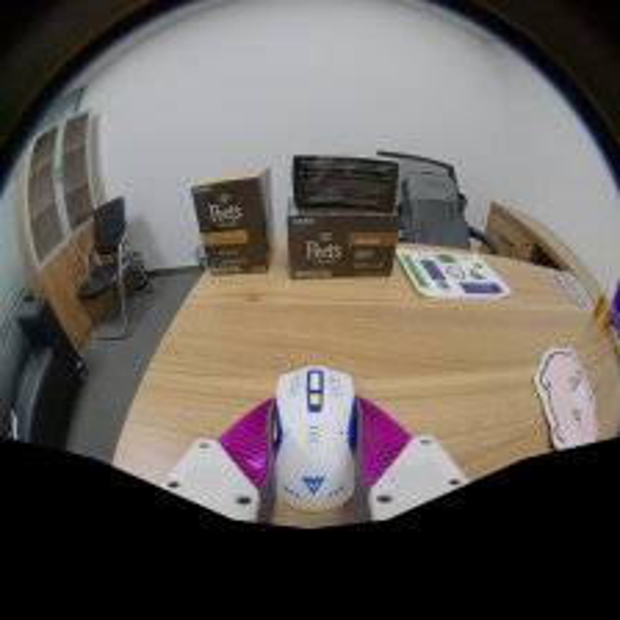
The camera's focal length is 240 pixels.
distance from the surface at column 413, row 233 to the surface at column 333, row 361 is roughly 33.4 inches
In the depth comparison of the surface at column 344, row 242 and the surface at column 203, row 405, the closer one is the surface at column 203, row 405.
The image puts the surface at column 184, row 181 at a depth of 52.4 inches.
Judging by eye, the surface at column 505, row 286 is 12.9 inches from the camera.
The distance from the camera to the surface at column 469, row 197 comes out to 51.3 inches.
Of the surface at column 333, row 361 and the surface at column 413, row 233, the one with the larger depth is the surface at column 413, row 233.
